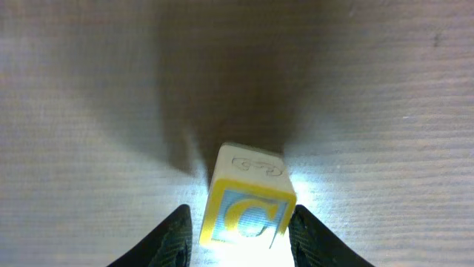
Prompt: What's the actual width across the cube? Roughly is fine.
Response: 3 cm

